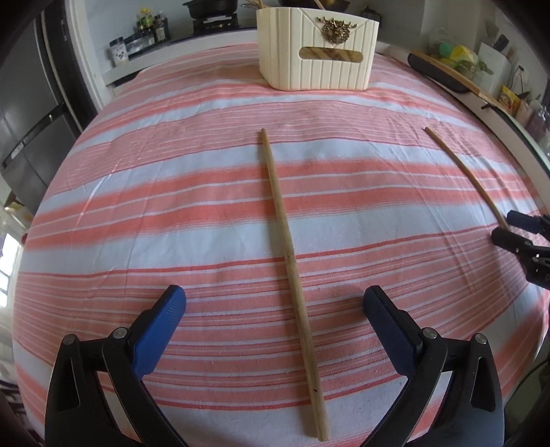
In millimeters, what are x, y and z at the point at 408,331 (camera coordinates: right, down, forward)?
(52, 40, 62)

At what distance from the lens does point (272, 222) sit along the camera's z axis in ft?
0.441

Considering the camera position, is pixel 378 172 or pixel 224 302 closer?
pixel 224 302

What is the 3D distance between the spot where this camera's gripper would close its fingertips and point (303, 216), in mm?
47

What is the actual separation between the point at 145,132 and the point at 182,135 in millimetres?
63

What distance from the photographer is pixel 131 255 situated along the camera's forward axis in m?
0.122

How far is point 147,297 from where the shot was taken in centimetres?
10.7

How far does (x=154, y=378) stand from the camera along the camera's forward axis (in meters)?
0.081

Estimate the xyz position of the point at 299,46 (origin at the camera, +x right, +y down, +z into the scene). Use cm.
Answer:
(3.3, -22.6, 19.1)

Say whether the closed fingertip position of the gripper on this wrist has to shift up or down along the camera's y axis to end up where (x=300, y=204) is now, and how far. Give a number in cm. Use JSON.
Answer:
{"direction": "up", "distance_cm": 5.0}

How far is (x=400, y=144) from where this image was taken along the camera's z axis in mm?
184

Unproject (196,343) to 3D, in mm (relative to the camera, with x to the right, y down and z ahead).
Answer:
(-41, 61, 94)

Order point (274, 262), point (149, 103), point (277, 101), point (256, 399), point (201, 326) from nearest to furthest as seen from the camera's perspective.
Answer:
point (256, 399) < point (201, 326) < point (274, 262) < point (277, 101) < point (149, 103)

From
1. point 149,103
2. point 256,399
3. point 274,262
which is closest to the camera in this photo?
point 256,399

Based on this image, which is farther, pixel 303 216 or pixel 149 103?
pixel 149 103

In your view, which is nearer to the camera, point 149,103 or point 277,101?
point 277,101

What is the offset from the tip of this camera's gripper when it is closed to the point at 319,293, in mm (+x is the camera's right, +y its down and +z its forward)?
(25, 1, -20)

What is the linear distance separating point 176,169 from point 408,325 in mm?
192

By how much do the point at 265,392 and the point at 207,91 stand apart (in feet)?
1.104

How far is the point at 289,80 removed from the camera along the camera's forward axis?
0.767 feet

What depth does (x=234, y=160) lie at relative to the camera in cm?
16.6

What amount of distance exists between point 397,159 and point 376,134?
1.63 inches

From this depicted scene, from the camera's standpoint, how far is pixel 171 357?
8.9 cm

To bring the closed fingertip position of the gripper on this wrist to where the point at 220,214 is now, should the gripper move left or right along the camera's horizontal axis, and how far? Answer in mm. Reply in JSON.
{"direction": "left", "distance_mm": 35}

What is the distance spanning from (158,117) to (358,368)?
0.321 m

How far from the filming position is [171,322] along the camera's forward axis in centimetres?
8.8

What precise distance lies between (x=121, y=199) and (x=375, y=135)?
0.826 ft
